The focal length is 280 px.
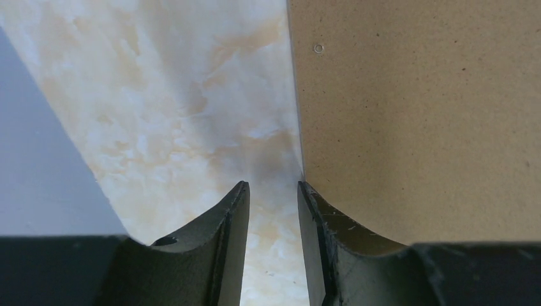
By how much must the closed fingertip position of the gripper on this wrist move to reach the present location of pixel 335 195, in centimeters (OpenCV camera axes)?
(3.2, 0.3, -0.4)

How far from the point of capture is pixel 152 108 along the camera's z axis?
15.4 cm

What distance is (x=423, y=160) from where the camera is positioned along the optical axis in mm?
126

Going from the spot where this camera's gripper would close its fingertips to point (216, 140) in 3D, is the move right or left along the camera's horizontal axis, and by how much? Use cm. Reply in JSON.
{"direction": "left", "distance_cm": 3.2}

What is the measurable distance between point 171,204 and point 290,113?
0.105 metres

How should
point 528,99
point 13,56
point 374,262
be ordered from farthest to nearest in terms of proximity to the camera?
point 13,56
point 528,99
point 374,262

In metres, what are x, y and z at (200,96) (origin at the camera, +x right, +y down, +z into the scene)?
(-0.039, -0.029, 0.143)

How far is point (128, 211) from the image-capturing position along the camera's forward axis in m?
0.198

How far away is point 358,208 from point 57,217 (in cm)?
22.6

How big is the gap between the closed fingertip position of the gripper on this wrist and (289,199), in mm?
13

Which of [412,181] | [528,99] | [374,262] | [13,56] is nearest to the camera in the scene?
[374,262]

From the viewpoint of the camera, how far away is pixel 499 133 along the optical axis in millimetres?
113

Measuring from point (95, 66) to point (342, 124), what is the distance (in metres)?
0.139

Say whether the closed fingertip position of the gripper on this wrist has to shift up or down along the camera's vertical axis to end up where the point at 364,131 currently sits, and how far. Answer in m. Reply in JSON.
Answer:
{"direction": "up", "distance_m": 0.029}

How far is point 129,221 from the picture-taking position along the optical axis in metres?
0.202

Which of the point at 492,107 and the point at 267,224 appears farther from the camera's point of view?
the point at 267,224

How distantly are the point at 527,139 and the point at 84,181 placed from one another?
0.257 metres

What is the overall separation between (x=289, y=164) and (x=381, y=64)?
65mm

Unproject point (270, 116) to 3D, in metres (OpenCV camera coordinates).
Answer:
(-0.002, -0.018, 0.138)

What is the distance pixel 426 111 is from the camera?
0.116 meters

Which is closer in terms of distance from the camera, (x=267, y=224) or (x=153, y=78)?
(x=153, y=78)

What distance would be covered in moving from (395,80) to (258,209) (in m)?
0.101

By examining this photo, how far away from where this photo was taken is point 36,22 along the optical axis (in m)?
0.151

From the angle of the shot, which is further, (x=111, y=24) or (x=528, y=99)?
(x=111, y=24)

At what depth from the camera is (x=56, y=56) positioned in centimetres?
15.7

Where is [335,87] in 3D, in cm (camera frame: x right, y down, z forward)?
(2.7, -2.9, 12.2)

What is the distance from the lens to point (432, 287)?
32 mm
